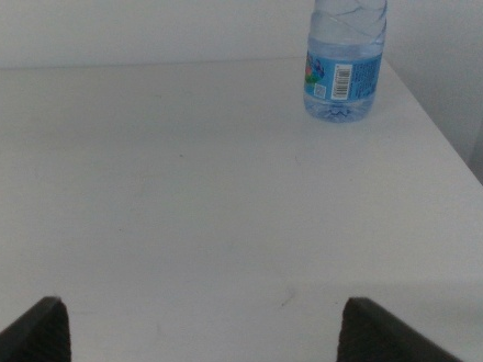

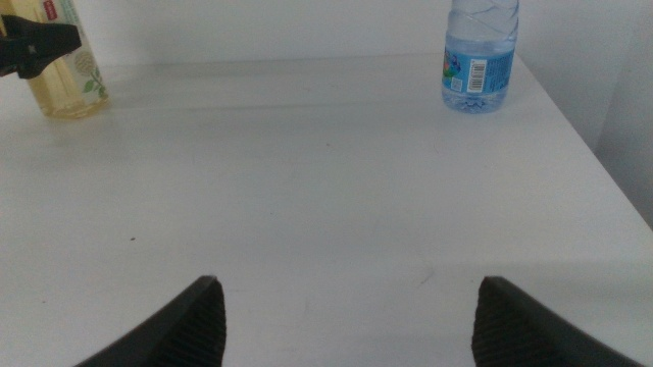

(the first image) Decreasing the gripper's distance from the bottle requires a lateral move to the right.
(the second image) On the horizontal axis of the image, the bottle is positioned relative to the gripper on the right.
